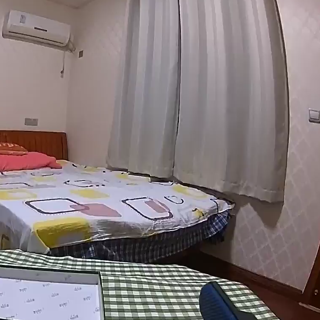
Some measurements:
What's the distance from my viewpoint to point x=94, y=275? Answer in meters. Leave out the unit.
0.564

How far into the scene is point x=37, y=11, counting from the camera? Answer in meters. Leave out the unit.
2.718

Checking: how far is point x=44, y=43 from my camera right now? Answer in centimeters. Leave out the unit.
284.3

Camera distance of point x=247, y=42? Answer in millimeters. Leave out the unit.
1747

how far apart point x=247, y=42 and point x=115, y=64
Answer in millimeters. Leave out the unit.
1513

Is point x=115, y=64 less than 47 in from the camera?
No

